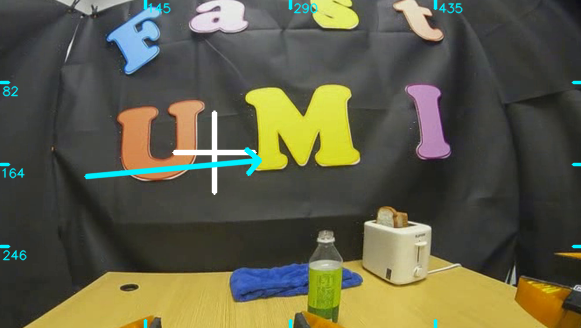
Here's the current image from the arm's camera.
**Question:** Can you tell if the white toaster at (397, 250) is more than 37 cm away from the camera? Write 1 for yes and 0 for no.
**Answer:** 1

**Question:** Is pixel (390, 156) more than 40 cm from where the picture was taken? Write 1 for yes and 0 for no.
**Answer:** 1

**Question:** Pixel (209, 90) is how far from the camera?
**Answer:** Approx. 85.4 cm.

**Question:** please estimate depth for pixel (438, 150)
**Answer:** Approx. 83.1 cm.

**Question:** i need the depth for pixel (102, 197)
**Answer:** Approx. 73.9 cm.

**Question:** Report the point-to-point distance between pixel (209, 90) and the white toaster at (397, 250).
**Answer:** Approx. 75.2 cm.

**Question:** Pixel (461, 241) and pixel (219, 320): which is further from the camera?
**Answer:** Pixel (461, 241).

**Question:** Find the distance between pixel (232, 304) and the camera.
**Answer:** Approx. 53.8 cm.

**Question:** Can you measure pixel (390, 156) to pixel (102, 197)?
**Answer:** Approx. 92.4 cm.

